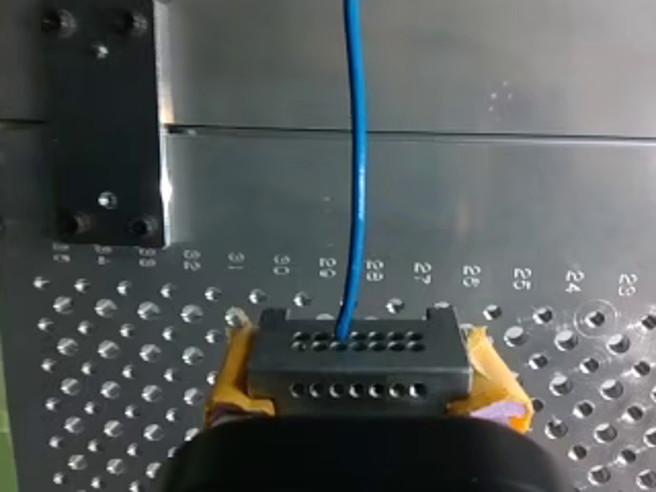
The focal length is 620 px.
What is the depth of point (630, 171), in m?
0.234
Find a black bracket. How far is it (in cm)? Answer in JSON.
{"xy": [99, 31], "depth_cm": 24.5}
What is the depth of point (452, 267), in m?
0.253
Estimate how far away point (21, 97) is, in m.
0.261
